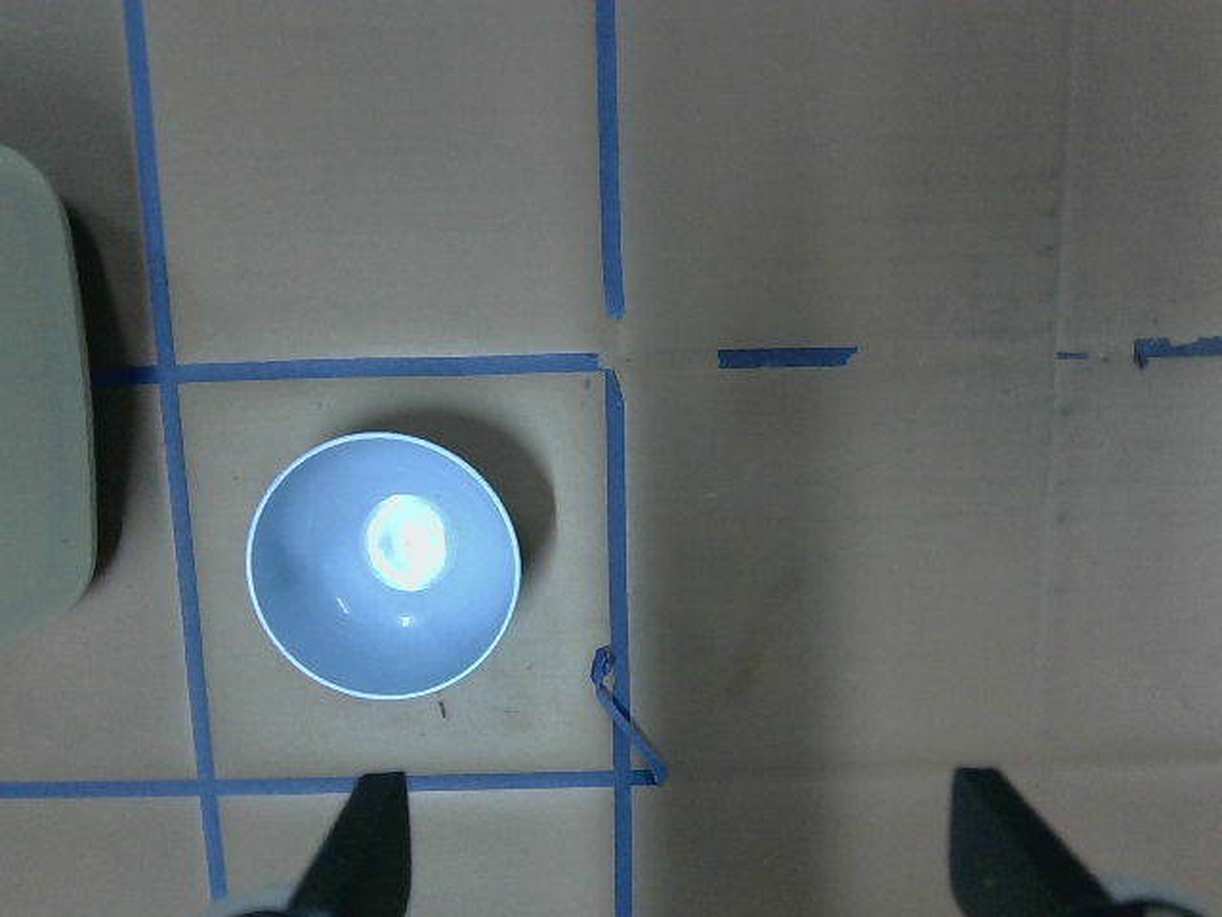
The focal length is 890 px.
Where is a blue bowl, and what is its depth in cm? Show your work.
Position in the image: (384, 562)
Edges: (247, 565), (520, 565)
Apparent span = 520 - 247 = 273 px
True span: about 13.5 cm
Distance from the camera = focal length * true span / apparent span = 890 * 13.5 / 273 = 44.0 cm
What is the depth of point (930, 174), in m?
0.455
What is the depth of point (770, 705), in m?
0.498
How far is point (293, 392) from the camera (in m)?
0.474
